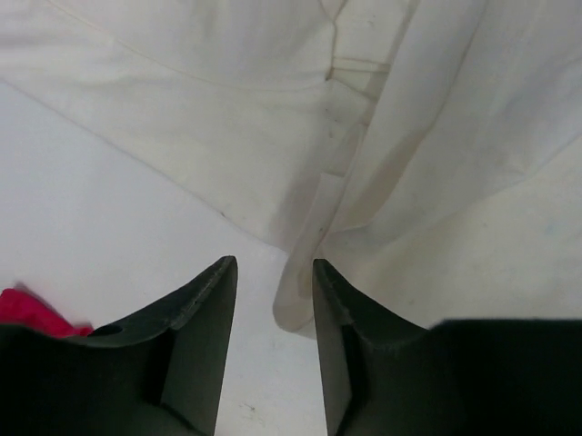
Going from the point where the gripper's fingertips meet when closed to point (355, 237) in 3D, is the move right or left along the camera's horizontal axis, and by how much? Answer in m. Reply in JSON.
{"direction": "right", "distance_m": 0.040}

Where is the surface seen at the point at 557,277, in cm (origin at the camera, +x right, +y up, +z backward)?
(12.4, -2.5, -16.1)

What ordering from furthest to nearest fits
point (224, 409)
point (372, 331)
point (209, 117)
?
point (224, 409) → point (209, 117) → point (372, 331)

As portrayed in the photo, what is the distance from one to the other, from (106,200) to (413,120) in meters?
0.196

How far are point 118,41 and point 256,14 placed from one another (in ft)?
0.280

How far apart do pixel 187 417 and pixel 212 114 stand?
15.8 cm

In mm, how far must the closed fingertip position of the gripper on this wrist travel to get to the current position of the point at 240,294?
89

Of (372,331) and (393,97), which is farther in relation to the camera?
(393,97)

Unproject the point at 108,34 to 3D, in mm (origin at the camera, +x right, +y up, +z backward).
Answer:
(-103, 110, -203)

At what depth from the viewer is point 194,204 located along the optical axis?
0.221 meters

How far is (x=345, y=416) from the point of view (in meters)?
0.087

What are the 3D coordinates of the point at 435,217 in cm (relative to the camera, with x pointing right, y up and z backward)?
(7.1, 0.3, -17.0)

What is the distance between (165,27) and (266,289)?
16.2 cm

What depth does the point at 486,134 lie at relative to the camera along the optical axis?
15.7 cm

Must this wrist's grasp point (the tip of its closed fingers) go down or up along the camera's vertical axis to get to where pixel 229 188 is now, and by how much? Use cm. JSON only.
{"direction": "up", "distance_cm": 3.8}

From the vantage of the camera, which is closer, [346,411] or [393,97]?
[346,411]

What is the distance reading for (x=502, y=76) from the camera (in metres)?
0.153

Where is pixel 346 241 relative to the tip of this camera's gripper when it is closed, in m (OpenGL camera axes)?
(0.035, 0.008, -0.032)

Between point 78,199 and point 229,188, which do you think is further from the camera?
point 78,199

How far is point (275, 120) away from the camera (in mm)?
192

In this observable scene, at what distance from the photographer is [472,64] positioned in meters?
0.155

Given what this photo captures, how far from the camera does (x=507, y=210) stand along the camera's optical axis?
0.167 m

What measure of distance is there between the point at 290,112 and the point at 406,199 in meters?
0.076

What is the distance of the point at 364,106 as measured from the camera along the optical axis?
0.582 feet

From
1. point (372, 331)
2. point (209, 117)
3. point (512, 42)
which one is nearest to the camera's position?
point (372, 331)

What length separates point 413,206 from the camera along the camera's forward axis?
0.169 m
